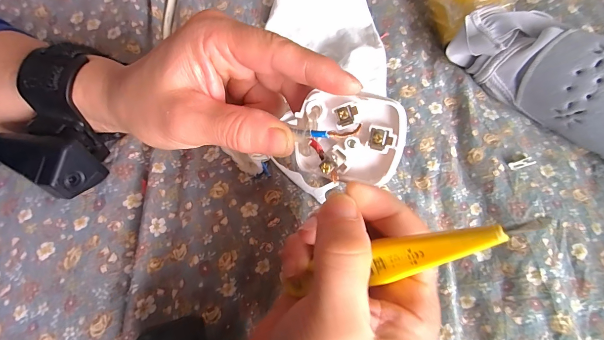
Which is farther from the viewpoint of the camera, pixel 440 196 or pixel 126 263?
pixel 440 196

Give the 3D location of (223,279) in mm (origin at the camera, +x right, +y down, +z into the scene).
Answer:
(-50, 69, 198)

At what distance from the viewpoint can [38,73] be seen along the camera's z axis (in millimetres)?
187

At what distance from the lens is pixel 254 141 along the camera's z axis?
0.154 m

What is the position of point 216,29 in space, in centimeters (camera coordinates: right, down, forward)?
(-4.1, -6.7, 15.0)

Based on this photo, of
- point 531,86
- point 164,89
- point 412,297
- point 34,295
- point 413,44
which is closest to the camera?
point 412,297

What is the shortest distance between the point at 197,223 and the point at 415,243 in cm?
13.7

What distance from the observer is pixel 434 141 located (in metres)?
0.250

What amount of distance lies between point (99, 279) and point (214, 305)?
0.073m

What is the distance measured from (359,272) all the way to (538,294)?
0.554 feet

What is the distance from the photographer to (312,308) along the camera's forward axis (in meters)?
0.118

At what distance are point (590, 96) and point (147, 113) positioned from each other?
29.4 cm

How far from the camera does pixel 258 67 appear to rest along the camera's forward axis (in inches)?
6.00

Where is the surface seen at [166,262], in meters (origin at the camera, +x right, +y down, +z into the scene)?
(-0.086, 0.059, 0.199)

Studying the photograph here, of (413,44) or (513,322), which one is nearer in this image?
(513,322)

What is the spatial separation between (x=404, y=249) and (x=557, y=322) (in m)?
0.153

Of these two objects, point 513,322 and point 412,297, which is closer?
point 412,297

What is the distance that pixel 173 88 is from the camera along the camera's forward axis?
0.518 ft

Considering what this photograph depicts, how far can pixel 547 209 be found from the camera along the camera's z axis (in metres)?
0.227

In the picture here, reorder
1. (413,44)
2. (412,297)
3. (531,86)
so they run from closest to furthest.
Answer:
1. (412,297)
2. (531,86)
3. (413,44)

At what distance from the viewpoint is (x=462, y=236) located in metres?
0.120

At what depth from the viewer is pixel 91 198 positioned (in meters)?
0.213
